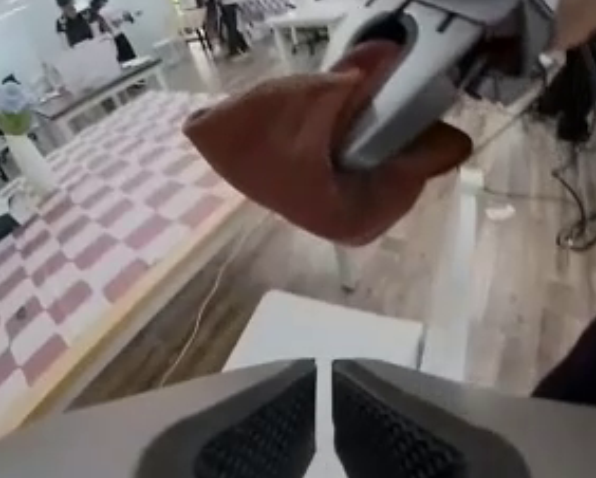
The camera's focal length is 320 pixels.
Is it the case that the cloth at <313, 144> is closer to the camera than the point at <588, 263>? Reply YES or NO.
YES
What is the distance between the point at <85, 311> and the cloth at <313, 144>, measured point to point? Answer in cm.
In the real scene, the point at <85, 311> and the cloth at <313, 144> are separated by 48 cm, point to point.
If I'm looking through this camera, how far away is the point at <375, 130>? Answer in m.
Seen from the camera, the point at <375, 130> lies at a depth of 0.15 m.
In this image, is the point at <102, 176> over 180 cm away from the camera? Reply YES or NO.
NO
